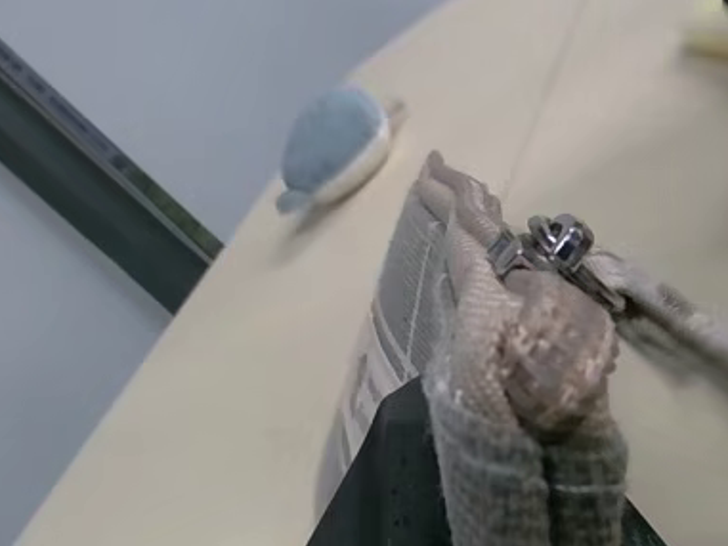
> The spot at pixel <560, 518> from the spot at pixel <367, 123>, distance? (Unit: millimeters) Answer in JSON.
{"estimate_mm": 498}
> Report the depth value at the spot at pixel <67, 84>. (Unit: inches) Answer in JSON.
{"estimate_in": 36.5}
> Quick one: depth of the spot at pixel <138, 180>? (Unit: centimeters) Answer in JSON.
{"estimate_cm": 93.4}
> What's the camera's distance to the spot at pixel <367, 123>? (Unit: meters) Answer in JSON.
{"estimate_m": 0.539}
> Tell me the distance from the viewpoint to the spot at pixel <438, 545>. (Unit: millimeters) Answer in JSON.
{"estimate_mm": 65}
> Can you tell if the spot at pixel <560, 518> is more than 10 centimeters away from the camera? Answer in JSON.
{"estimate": false}
